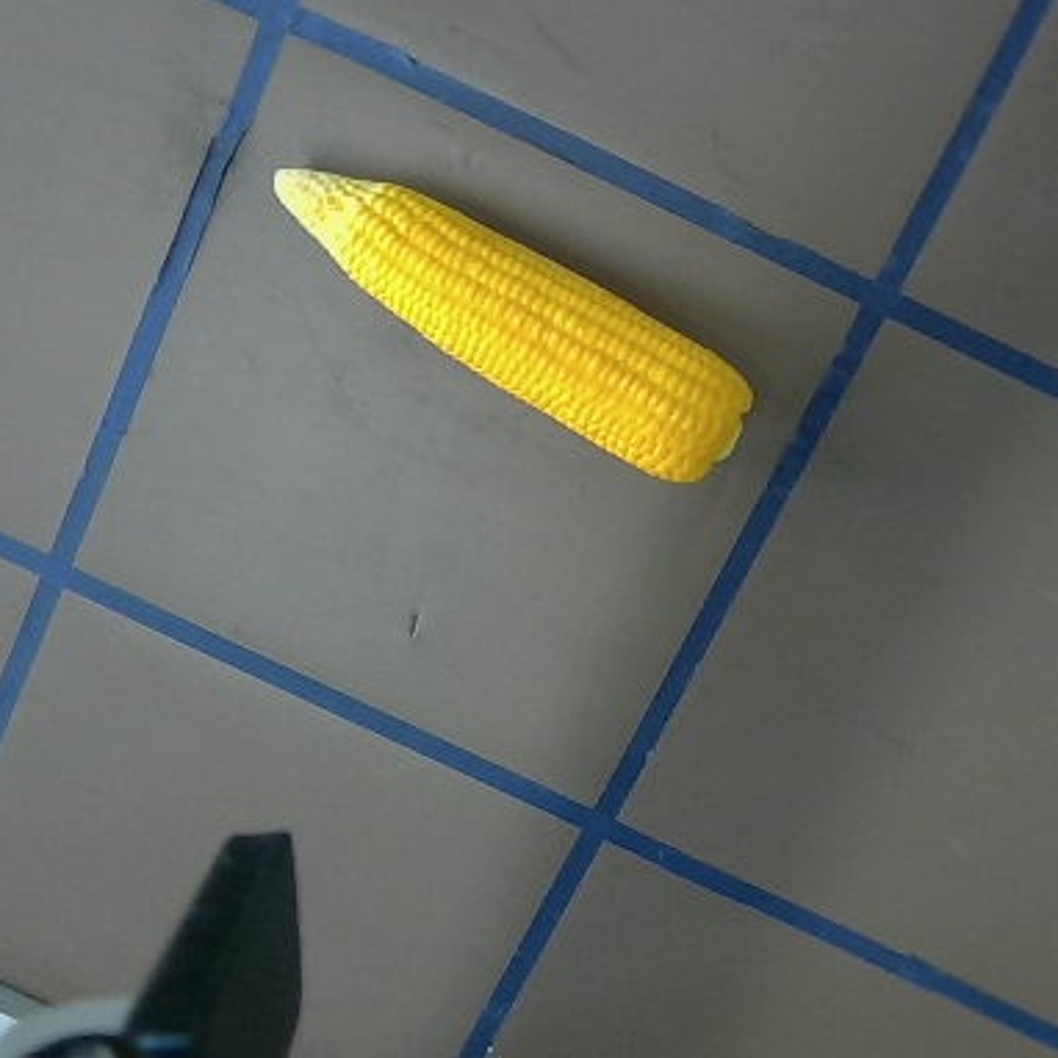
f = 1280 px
Would you say the corn at 549,336 is wider than 9 centimetres? -> no
What does the corn at 549,336 measure lengthwise? In centimeters, please. -> 18.4 centimetres
